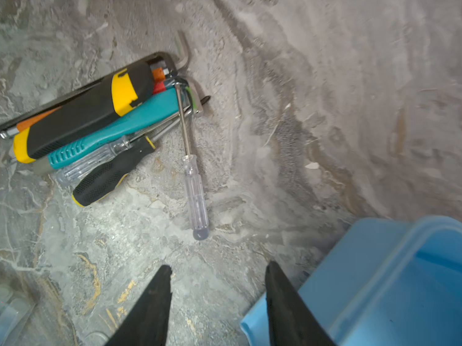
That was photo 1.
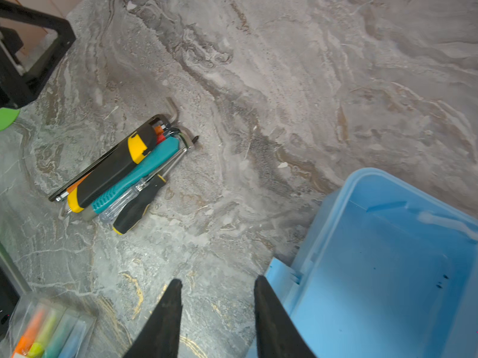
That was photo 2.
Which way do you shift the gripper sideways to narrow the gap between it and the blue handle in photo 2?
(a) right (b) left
(b) left
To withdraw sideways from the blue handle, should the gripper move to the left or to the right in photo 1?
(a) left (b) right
(b) right
